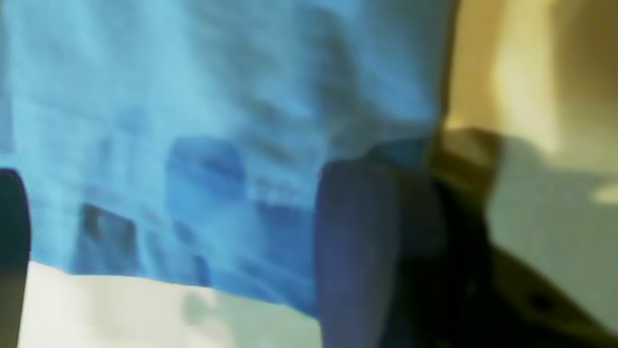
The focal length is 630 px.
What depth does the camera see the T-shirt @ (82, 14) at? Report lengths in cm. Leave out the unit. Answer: 15.9
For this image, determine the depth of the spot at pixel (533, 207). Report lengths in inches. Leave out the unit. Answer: 5.8
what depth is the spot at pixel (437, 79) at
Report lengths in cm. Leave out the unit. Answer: 14.4
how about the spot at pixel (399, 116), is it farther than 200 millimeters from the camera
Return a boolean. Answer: False
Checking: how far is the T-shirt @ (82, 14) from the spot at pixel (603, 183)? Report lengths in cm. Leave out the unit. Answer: 12.6
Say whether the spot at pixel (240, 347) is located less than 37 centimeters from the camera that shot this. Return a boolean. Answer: True
